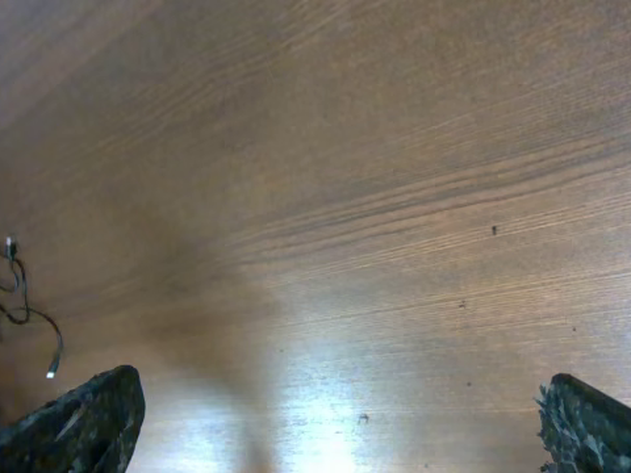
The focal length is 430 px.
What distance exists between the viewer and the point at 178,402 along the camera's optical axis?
560mm

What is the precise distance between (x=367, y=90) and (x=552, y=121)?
14.2cm

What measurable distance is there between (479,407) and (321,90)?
1.013 ft

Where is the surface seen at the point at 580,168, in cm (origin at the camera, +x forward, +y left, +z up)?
(28.4, -18.6, 4.7)

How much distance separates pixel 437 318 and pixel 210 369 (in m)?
0.29

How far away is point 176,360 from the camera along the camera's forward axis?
0.54 m

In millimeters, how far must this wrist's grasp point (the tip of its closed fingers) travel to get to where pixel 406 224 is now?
274

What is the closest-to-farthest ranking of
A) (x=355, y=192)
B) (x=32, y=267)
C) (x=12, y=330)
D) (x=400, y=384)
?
(x=355, y=192), (x=400, y=384), (x=32, y=267), (x=12, y=330)

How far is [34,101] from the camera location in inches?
21.48

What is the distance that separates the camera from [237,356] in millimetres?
489

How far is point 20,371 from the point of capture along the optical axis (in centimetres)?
73.1

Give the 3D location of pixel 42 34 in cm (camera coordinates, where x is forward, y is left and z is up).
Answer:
(51.0, 31.2, 23.2)

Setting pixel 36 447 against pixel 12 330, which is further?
pixel 12 330

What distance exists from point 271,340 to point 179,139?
0.23 m

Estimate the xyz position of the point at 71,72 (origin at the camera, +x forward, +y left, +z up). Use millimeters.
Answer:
(503, 276, 186)

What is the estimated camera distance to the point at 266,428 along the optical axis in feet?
1.63

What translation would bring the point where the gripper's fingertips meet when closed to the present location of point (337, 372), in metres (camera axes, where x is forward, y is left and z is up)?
(0.333, -0.015, -0.102)

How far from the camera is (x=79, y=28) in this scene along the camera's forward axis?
48.0cm

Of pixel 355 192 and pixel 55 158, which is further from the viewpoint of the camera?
pixel 55 158

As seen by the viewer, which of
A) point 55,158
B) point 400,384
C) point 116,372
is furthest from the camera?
point 55,158

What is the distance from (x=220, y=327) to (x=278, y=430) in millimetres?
134

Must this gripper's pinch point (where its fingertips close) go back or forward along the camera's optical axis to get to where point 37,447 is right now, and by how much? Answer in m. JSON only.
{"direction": "back", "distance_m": 0.028}

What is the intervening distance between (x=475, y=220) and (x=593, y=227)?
0.08 metres

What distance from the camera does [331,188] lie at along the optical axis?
1.249 ft

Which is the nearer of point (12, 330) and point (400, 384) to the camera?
point (400, 384)

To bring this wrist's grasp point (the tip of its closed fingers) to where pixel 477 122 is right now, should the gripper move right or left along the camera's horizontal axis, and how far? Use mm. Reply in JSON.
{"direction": "right", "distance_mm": 114}

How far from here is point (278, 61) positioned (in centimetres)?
37.6
